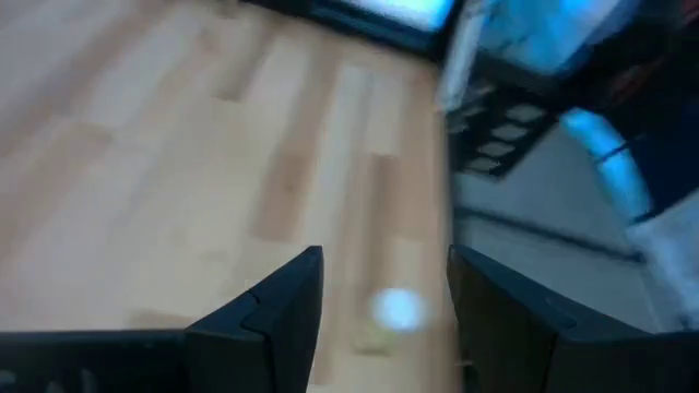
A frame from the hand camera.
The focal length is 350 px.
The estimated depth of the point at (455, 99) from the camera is 48.9 centimeters.
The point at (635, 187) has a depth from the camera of 188.5 centimeters.
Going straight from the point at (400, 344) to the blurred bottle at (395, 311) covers 6.9 centimeters.
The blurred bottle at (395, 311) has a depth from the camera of 21.7 centimeters.
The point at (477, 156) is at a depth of 67.0 centimeters.
